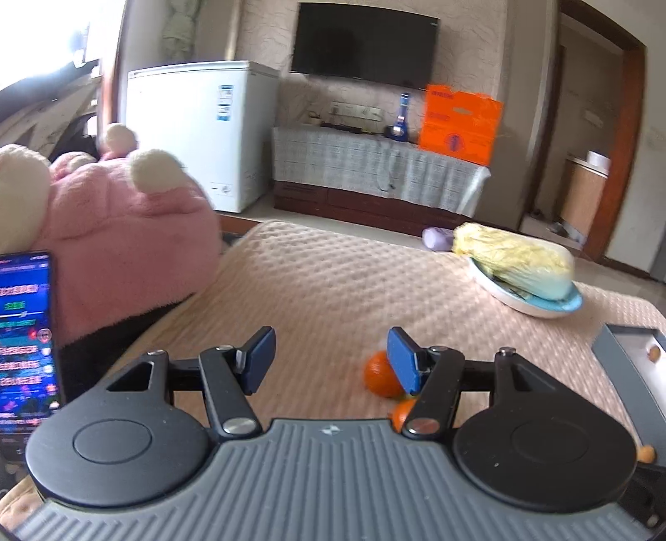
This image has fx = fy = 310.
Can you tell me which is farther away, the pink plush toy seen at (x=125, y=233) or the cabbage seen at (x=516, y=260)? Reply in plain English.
The cabbage is farther.
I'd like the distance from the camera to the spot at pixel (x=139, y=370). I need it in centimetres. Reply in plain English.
It's about 8.2 centimeters away.
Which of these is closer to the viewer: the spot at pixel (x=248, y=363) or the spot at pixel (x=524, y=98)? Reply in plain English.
The spot at pixel (x=248, y=363) is the nearer one.
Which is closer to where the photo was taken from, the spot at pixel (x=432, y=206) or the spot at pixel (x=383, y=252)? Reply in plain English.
Closer: the spot at pixel (x=383, y=252)
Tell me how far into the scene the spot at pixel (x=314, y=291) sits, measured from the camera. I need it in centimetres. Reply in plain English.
Around 36.3 centimeters.
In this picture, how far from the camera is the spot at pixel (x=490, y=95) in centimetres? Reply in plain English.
It's 169.0 centimeters away.
